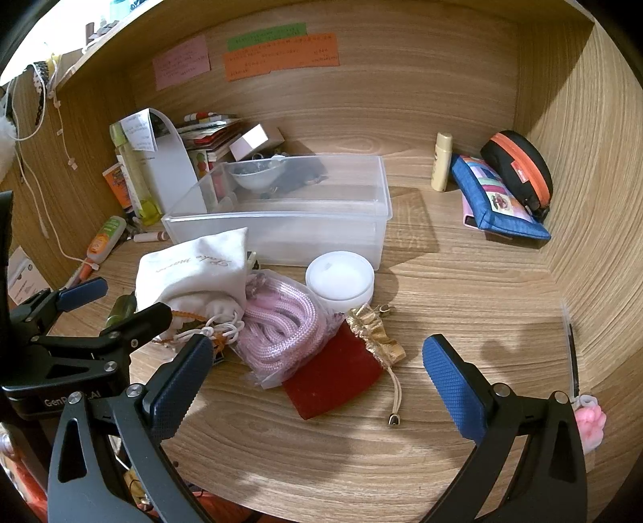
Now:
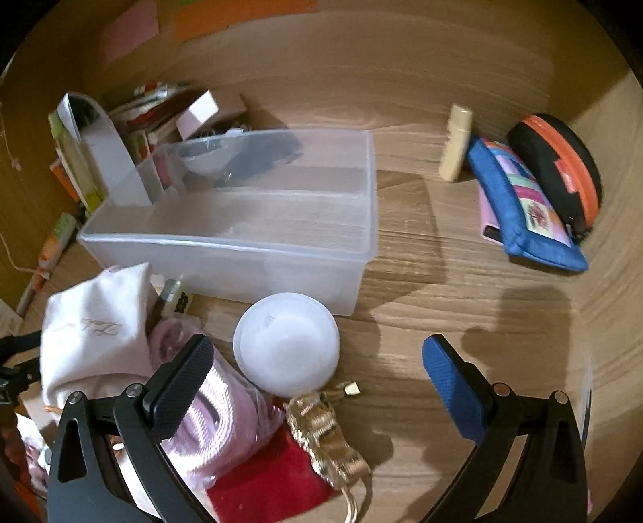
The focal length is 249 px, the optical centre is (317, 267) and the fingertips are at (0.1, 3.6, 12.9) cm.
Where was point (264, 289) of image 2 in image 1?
[317, 253]
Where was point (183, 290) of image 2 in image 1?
[257, 258]
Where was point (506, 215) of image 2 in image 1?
[476, 203]
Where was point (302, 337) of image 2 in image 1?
[350, 273]
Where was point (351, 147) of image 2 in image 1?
[365, 170]
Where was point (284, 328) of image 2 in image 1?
[338, 269]
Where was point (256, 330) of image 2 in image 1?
[320, 272]
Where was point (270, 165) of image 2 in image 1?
[304, 184]
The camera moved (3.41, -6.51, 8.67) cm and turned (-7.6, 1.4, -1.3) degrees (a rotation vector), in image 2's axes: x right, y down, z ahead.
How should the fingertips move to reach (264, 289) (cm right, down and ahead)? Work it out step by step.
Same point in image 1: (317, 253)
Lens distortion: small
With the camera's turn undone = (317, 253) rotated by (7.6, -1.4, 1.3) degrees = (312, 219)
Shift in y = 219 - 289 = -70 px
Pixels from centre = 219 - 267 = -48 px
Depth = (focal length · move down - pixels from centre · move ahead) / shift = (249 · (-6.51) - (-48) · 8.67) / (-70) = (-1620.99 - (-416.16)) / (-70) = -1204.83 / (-70) = 17.2 cm
Right of the camera ≈ -3.8 cm
Down from the camera ≈ 1.5 cm
From the fingertips = (right, down, depth) - fingertips = (-3.8, 1.5, 17.2) - (0.1, 3.6, 12.9) = (-3.9, -2.1, 4.3) cm
Between the fingers? no
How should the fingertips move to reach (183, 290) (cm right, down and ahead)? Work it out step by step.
Same point in image 1: (257, 258)
Lens distortion: too large to triangulate
Depth by eye ≈ 18.4 cm
Right of the camera ≈ -11.1 cm
Down from the camera ≈ 1.9 cm
From the fingertips = (right, down, depth) - fingertips = (-11.1, 1.9, 18.4) - (0.1, 3.6, 12.9) = (-11.2, -1.7, 5.5) cm
Between the fingers? no
